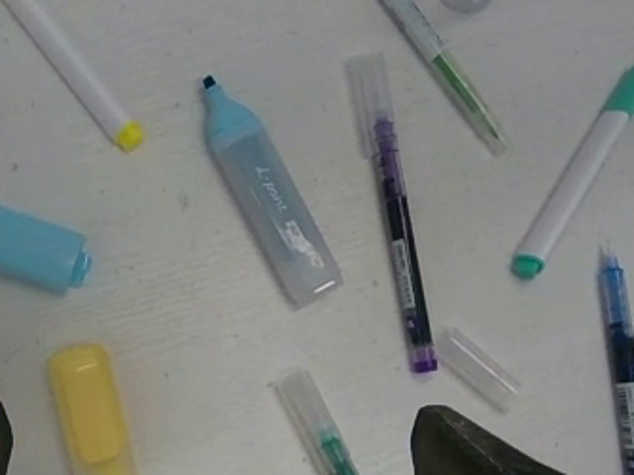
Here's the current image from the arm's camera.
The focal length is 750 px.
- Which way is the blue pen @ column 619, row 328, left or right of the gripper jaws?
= right
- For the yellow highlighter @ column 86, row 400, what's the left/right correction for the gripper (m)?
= left: 0.051
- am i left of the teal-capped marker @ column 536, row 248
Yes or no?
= yes
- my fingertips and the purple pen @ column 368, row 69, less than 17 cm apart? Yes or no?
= no
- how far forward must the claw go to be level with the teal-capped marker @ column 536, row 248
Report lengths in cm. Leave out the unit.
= 16.1
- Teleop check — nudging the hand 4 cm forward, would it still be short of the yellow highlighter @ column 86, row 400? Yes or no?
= yes
